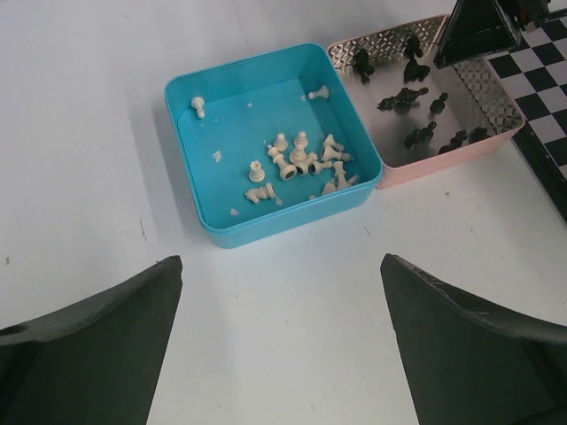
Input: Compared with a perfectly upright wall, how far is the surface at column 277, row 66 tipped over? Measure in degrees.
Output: 1
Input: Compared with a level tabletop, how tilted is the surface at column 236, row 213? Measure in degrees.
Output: 1
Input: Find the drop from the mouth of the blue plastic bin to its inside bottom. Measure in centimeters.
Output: 5.2
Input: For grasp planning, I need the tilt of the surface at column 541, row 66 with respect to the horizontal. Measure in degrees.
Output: 1
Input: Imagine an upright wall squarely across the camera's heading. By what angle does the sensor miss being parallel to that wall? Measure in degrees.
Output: 70
